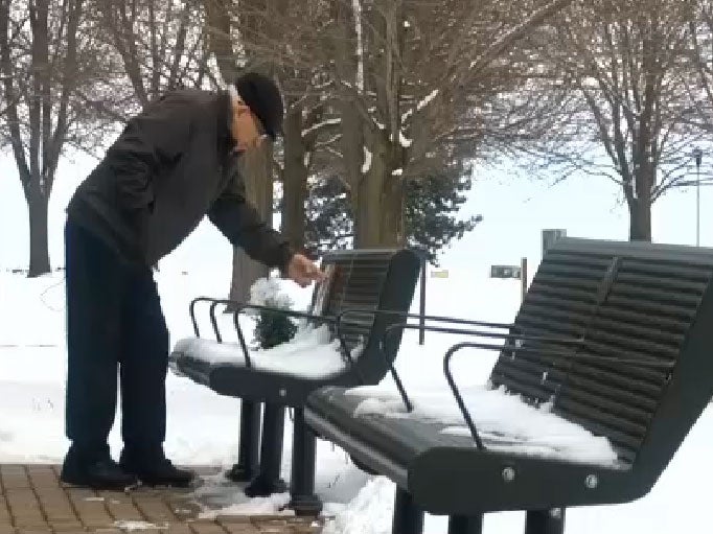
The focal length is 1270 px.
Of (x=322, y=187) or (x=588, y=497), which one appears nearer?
(x=588, y=497)

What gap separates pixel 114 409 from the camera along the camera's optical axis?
4.89m

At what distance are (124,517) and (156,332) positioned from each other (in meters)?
0.81

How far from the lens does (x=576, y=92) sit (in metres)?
23.8

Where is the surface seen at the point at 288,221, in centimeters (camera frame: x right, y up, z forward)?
(-100, 67, 1859)

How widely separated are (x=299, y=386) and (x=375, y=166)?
6389 mm

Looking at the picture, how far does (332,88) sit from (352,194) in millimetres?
1005

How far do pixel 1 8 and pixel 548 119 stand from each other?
27.6ft

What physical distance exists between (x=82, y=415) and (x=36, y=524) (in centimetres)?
59

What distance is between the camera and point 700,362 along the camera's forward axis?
2.65 metres

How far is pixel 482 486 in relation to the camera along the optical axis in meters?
2.53

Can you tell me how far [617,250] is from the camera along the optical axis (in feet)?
10.6

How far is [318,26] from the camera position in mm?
10391

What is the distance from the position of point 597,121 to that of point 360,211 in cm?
1848

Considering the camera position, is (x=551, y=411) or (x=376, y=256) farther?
(x=376, y=256)

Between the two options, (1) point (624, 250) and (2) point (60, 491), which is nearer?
(1) point (624, 250)

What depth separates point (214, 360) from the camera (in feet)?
15.4

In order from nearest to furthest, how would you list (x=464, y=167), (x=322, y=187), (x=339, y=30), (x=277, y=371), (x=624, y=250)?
(x=624, y=250) → (x=277, y=371) → (x=339, y=30) → (x=464, y=167) → (x=322, y=187)

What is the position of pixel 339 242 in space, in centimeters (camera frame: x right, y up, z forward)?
(-55, 77, 4034)

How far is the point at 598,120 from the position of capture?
2816 cm

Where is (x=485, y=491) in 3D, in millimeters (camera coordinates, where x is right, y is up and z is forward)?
(258, -449, 2531)

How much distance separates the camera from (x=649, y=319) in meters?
2.85

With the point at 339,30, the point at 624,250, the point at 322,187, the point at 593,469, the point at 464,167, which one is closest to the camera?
the point at 593,469
